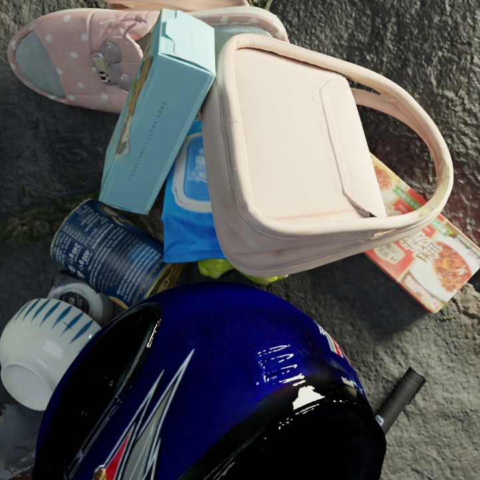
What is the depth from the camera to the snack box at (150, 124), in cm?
54.7
